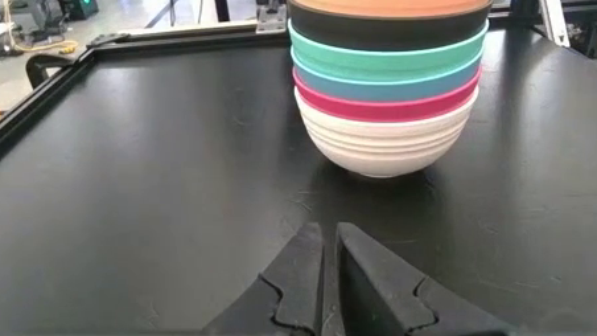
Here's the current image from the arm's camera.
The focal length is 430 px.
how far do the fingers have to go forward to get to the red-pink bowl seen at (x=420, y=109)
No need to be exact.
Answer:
Something like 20 centimeters.
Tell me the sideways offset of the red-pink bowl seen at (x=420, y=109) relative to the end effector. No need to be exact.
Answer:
Maybe 8 centimeters right.
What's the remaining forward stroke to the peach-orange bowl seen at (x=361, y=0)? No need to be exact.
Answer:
Around 18 centimeters forward.
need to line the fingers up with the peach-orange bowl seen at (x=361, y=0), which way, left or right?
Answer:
I'd say right.
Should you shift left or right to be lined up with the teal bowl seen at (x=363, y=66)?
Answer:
The answer is right.
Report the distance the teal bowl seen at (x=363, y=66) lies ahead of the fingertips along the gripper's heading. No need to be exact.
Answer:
That'd be 19 centimeters.
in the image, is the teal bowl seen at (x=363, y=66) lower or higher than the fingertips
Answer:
In the image, the teal bowl seen at (x=363, y=66) appears higher than the fingertips.
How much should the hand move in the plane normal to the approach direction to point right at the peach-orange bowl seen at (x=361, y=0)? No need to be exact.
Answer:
You'd move 3 centimeters right and 6 centimeters up.
